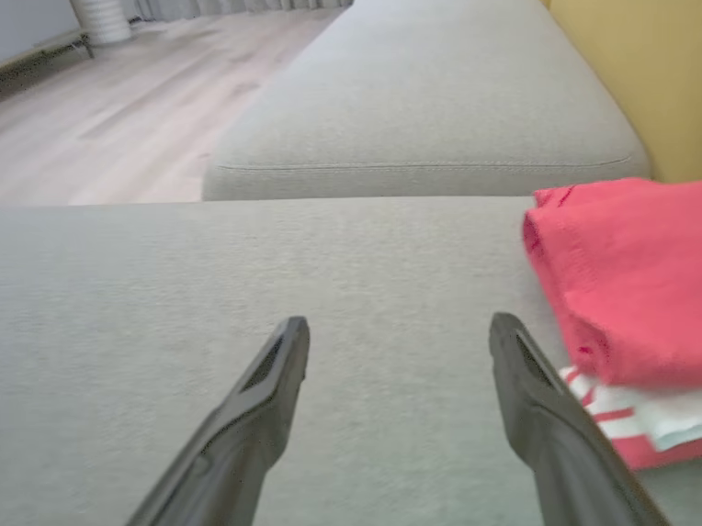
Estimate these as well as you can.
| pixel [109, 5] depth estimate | 295cm |
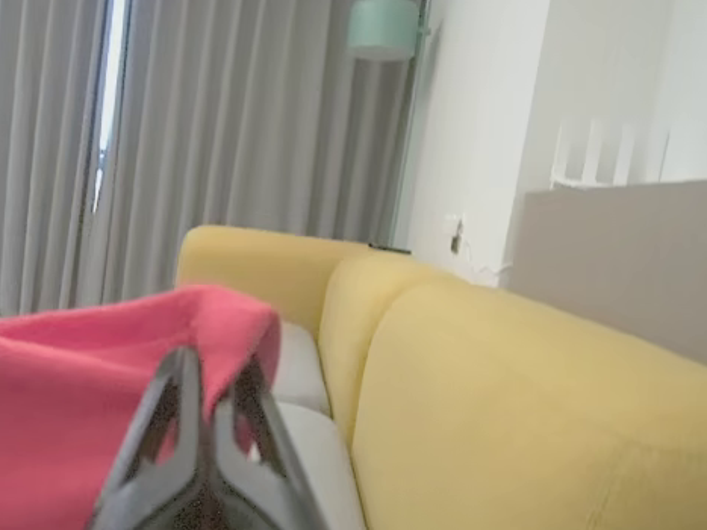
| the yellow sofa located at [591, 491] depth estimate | 56cm |
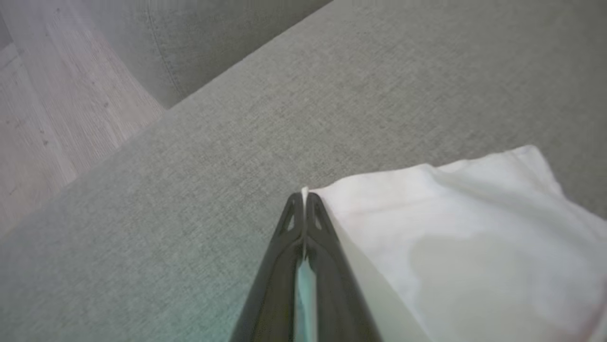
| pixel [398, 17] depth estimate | 13cm |
